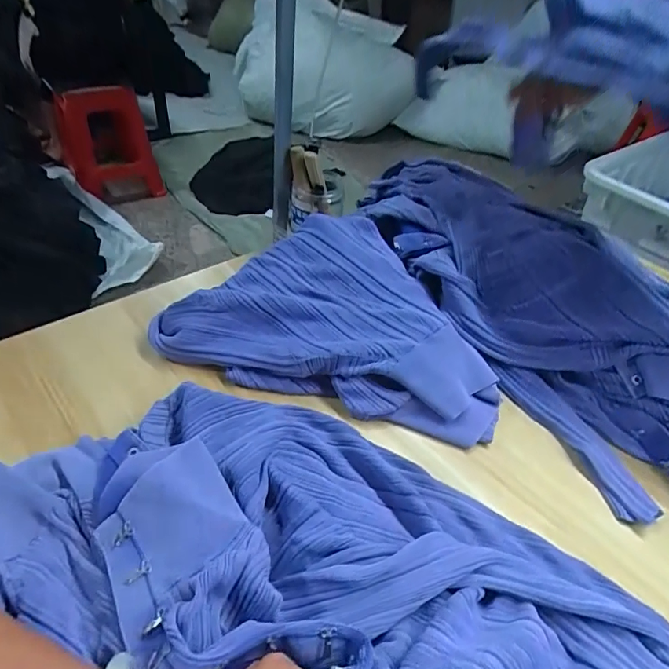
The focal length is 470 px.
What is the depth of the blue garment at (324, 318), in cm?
55.0
